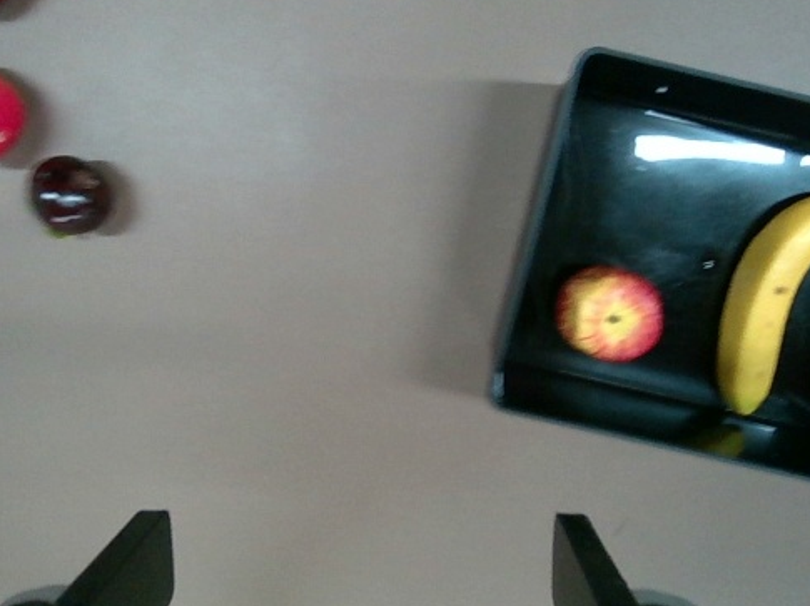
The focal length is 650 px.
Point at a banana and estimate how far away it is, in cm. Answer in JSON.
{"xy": [785, 249], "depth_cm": 47.0}
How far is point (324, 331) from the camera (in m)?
0.542
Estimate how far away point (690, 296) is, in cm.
52.0
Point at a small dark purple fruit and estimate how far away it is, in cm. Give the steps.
Location: (69, 187)
Endpoints: (70, 157), (70, 234)
Apparent span = 234 - 157 = 77 px
Physical span ≈ 5.8 cm
Depth = focal length · physical span / apparent span = 650 · 5.8 / 77 = 49.0 cm
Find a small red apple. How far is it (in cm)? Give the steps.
Location: (610, 311)
Endpoints: (556, 313), (662, 313)
Apparent span = 662 - 556 = 106 px
Physical span ≈ 7.4 cm
Depth = focal length · physical span / apparent span = 650 · 7.4 / 106 = 45.4 cm
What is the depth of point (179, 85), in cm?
50.6
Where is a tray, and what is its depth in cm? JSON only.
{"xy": [670, 161], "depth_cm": 49.8}
